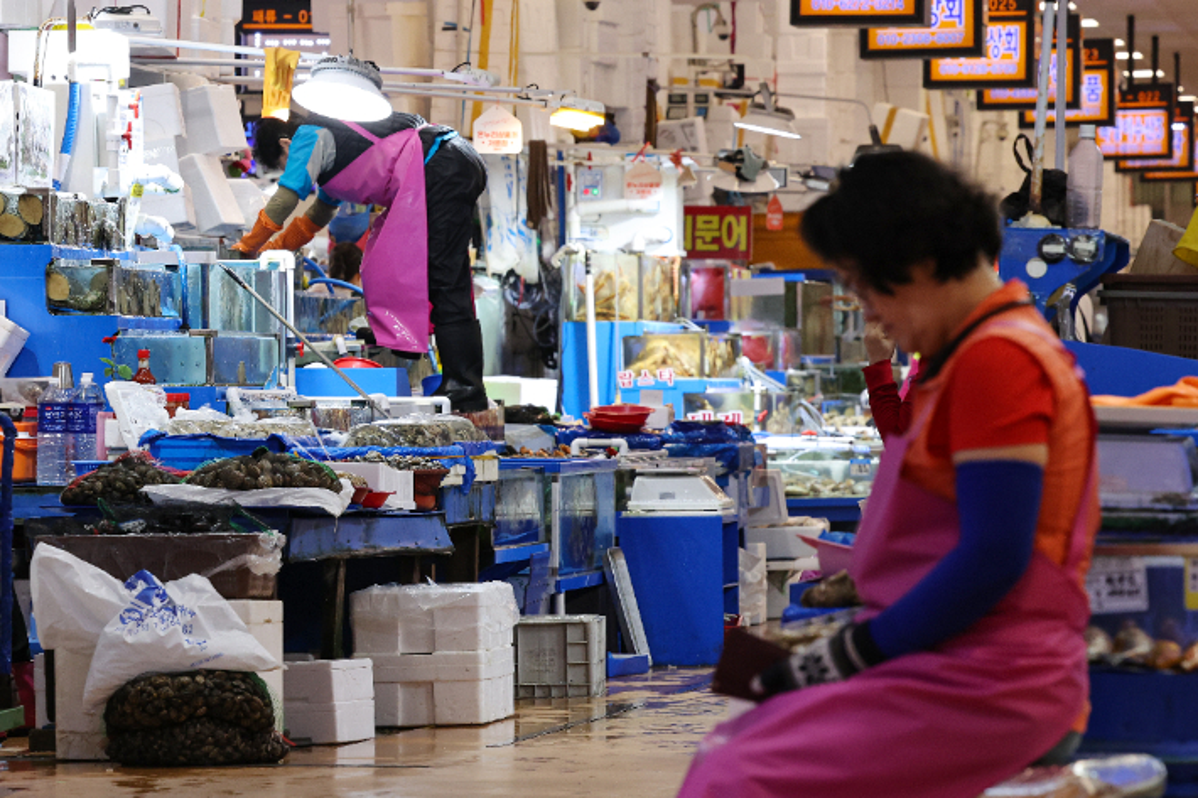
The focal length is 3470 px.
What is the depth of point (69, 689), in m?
11.60
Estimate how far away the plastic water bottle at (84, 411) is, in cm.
1405.5
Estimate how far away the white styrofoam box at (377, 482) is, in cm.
1332.0
